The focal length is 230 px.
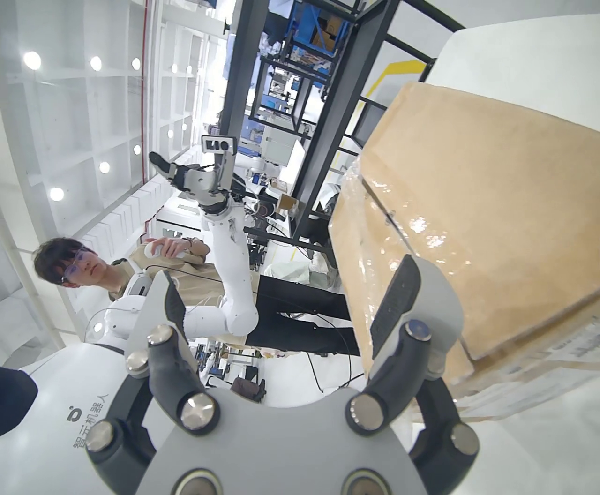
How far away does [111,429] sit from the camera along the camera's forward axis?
0.06m

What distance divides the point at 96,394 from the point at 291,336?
0.67m

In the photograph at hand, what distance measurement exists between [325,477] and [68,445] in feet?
1.45

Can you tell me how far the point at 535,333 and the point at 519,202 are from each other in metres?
0.07

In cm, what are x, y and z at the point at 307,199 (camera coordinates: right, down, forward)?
(4.5, -17.7, 83.7)

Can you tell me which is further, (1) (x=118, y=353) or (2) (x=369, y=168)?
(1) (x=118, y=353)

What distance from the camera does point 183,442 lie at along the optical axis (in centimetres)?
5.4

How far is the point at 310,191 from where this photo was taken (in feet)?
2.72

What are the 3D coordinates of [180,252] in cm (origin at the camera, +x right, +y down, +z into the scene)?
(-47.4, 1.9, 93.4)

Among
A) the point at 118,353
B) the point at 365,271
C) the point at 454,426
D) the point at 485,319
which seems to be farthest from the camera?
the point at 118,353

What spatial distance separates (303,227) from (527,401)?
29.14 inches

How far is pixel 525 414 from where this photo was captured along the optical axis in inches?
8.36

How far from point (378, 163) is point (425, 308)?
0.25 meters

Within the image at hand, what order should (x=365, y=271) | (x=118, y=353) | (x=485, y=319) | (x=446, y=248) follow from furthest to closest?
1. (x=118, y=353)
2. (x=365, y=271)
3. (x=446, y=248)
4. (x=485, y=319)

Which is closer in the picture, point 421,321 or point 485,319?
point 421,321

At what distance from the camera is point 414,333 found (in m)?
0.07

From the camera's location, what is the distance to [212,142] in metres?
0.44

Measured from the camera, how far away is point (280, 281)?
992mm

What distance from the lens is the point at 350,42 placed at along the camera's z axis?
0.76 metres

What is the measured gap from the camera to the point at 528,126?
12.9 centimetres

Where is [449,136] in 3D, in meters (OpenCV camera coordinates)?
(0.135, -0.098, 0.187)

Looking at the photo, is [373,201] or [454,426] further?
[373,201]

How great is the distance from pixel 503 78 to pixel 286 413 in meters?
0.51
